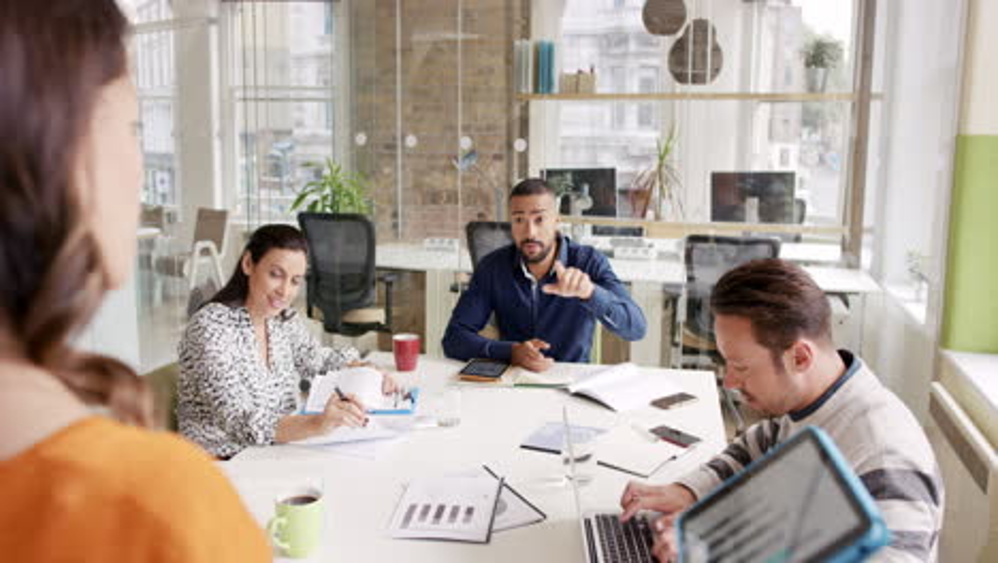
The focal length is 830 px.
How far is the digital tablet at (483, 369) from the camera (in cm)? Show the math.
Opposite edges: (460, 369), (506, 371)
Real size: about 14.4 cm
Apparent size = sqrt((506 - 460)^2 + (371 - 369)^2) = 46 px
Depth = focal length * real size / apparent size = 830 * 14.4 / 46 = 259.8 cm
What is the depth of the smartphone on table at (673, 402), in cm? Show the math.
Opposite edges: (653, 407), (692, 394)
Real size: about 11.5 cm
Apparent size = sqrt((692 - 653)^2 + (407 - 394)^2) = 41 px
Depth = focal length * real size / apparent size = 830 * 11.5 / 41 = 232.8 cm
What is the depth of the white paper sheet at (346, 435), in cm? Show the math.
Opposite edges: (295, 442), (412, 429)
Real size: about 28.5 cm
Apparent size = sqrt((412 - 295)^2 + (442 - 429)^2) = 118 px
Depth = focal length * real size / apparent size = 830 * 28.5 / 118 = 200.5 cm
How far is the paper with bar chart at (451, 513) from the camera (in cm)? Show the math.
Opposite edges: (396, 504), (496, 511)
Real size: about 19.5 cm
Apparent size = sqrt((496 - 396)^2 + (511 - 504)^2) = 100 px
Depth = focal length * real size / apparent size = 830 * 19.5 / 100 = 161.8 cm
